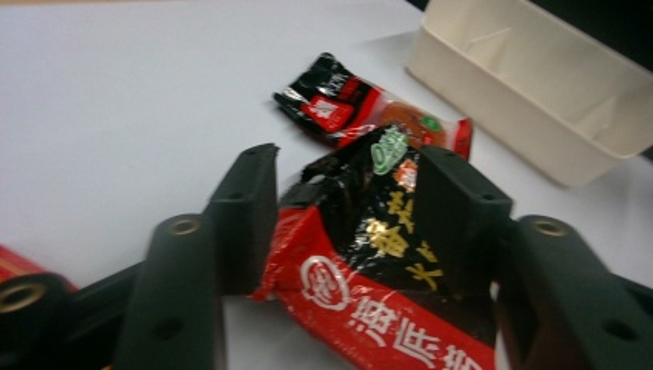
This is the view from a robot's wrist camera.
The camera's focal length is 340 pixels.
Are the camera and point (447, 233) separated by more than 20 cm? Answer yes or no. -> no
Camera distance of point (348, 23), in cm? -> ~40.7 cm
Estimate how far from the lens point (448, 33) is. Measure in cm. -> ~39.5 cm
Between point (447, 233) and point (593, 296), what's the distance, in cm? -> ~3.8 cm
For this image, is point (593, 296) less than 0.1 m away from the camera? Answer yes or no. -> yes
